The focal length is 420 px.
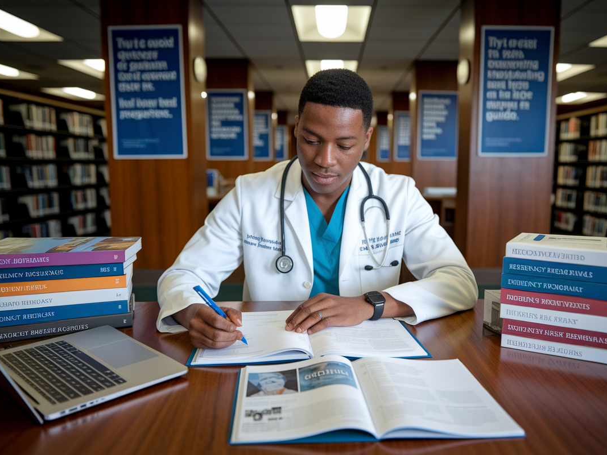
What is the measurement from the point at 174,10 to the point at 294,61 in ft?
10.7

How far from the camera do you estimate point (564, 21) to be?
4274 mm

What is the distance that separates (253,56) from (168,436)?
6.50m

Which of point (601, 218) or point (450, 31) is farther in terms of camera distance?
point (601, 218)

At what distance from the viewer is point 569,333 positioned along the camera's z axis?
881mm

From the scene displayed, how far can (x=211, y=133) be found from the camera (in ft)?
22.2

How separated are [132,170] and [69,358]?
340cm

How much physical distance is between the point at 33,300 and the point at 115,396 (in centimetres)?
46

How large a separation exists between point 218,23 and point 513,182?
3.70 meters

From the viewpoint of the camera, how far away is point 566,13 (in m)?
4.07

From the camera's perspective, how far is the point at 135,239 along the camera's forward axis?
48.4 inches

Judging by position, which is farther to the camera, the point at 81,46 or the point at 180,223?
the point at 81,46

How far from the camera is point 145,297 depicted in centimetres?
374

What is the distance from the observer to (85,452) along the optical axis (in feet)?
2.01

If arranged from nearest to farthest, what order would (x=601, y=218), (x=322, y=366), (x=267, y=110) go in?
(x=322, y=366) → (x=601, y=218) → (x=267, y=110)

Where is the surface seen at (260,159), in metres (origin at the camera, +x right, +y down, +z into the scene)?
(-0.92, -1.46, 8.97)

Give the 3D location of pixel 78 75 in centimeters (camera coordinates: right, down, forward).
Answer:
(-345, -234, 656)

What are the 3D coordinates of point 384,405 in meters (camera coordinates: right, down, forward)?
(0.13, 0.29, 0.68)

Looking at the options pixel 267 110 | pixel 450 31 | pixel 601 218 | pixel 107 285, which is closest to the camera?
pixel 107 285

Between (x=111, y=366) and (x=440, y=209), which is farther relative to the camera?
(x=440, y=209)

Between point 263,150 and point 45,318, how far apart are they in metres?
8.21

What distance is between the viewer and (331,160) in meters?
1.32

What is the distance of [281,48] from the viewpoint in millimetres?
5996
